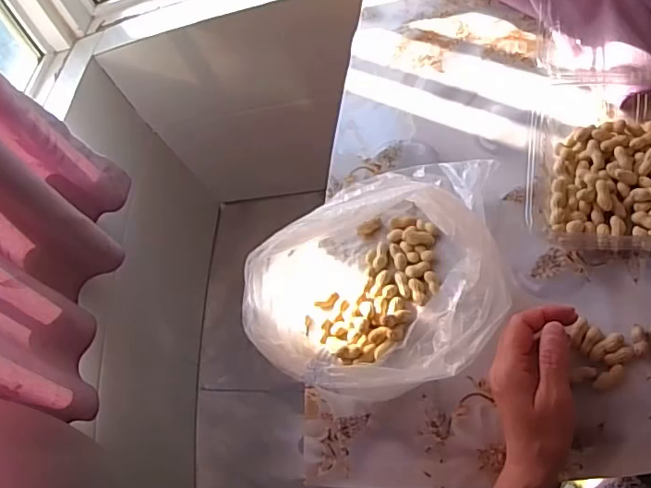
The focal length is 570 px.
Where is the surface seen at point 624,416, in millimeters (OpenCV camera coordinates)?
(220, 144, 385)

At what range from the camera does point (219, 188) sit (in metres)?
1.327

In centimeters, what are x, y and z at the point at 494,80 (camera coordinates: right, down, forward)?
(18.2, -18.0, 58.2)

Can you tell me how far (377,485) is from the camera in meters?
0.456

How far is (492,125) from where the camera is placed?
1.826ft

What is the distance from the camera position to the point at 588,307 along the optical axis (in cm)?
43.3

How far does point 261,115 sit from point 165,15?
0.881ft

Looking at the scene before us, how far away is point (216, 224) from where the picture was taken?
137.0 centimetres

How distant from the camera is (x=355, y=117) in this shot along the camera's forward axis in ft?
2.080

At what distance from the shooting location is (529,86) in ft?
1.849

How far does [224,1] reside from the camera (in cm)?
88.6

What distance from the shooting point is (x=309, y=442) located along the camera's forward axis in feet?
1.633

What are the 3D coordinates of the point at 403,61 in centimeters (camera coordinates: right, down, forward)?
(8.8, -21.6, 64.7)
